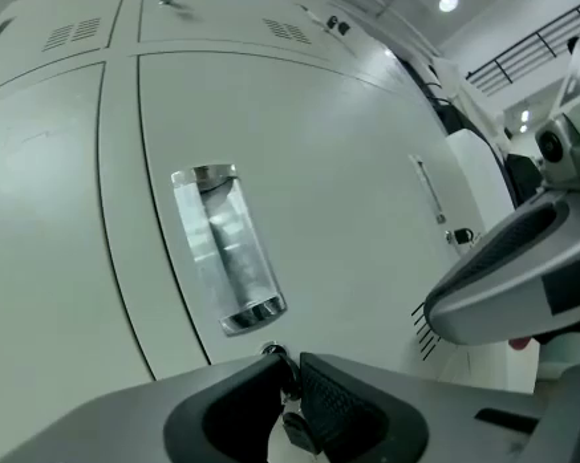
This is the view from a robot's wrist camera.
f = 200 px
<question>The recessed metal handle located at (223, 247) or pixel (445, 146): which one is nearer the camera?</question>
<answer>recessed metal handle located at (223, 247)</answer>
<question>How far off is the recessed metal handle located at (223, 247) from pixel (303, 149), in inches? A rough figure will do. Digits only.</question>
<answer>4</answer>
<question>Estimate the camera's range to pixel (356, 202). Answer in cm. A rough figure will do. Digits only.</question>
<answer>18</answer>
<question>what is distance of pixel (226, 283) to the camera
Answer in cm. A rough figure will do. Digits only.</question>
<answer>11</answer>
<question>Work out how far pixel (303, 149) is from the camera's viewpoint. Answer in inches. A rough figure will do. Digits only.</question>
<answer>7</answer>
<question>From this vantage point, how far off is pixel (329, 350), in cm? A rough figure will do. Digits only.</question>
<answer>12</answer>
